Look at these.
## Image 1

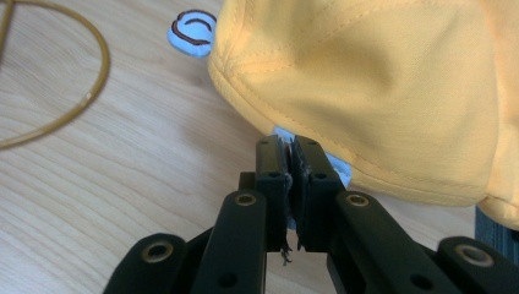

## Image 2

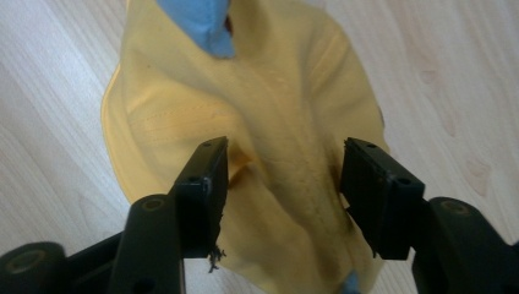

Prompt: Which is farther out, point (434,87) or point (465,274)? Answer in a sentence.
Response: It's point (434,87).

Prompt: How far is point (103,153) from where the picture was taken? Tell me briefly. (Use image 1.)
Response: Close to 19.8 cm.

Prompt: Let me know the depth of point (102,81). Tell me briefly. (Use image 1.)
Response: Approximately 22.5 cm.

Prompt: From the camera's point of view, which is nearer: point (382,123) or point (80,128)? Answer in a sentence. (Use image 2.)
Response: The closer one is point (80,128).

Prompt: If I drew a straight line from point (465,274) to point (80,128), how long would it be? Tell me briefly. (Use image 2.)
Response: Close to 21.3 cm.

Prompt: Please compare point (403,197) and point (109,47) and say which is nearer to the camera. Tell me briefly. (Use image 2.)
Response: Looks like point (403,197).

